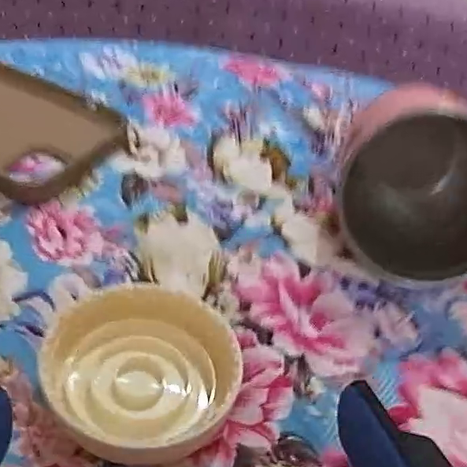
**Question:** Would a hand coming straight in from the right edge of the frame pass the pink cup's horizontal position before reaching the cream lid's?
A) no
B) yes
**Answer:** B

**Question:** Numbering them 1 and 2 from the right in this photo, which gets number 1, the pink cup or the cream lid?
A) the pink cup
B) the cream lid
**Answer:** A

**Question:** If this photo were cropped to just its right half, would most of the brown phone case @ <30, 131> survive the crop?
A) yes
B) no
**Answer:** B

**Question:** Tearing strips off a print of this image starting at its bottom, which of the pink cup or the cream lid is torn away first?
A) the pink cup
B) the cream lid
**Answer:** B

